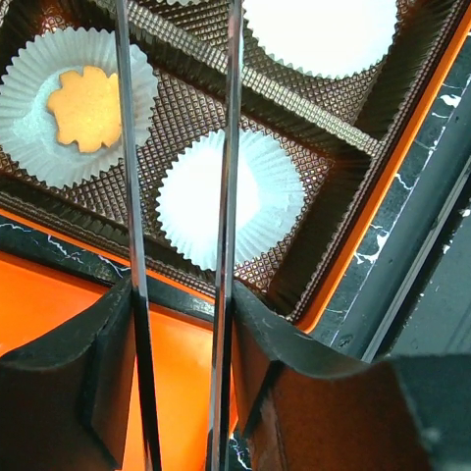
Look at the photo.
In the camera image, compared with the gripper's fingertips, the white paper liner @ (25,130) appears higher.
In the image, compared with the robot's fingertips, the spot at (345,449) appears lower.
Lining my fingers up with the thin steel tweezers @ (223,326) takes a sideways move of 0.013 meters to the right.
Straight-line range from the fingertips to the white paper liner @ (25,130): 0.122 meters.
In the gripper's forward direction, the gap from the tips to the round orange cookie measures 0.100 meters.
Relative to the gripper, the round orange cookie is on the left.
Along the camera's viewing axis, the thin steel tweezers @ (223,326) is 0.128 meters out.
